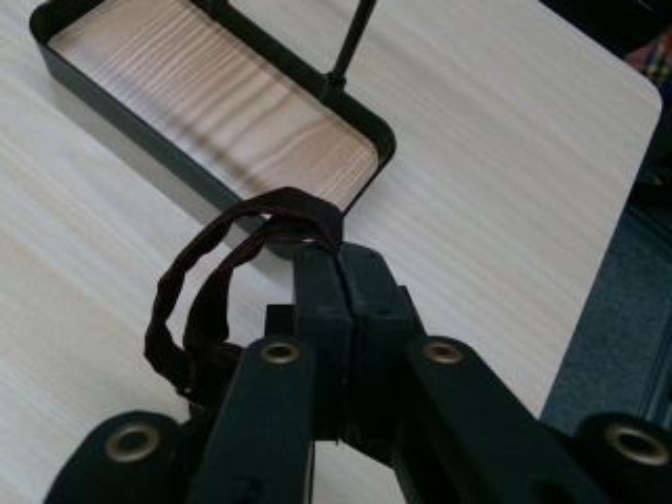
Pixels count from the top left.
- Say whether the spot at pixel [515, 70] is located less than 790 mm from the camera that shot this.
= yes
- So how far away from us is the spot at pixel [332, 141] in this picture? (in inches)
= 11.1
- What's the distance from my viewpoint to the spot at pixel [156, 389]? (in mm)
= 212
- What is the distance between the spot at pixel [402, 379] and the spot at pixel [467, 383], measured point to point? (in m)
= 0.012
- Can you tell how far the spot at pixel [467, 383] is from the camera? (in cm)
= 6.7
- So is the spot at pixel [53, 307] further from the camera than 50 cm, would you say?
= no
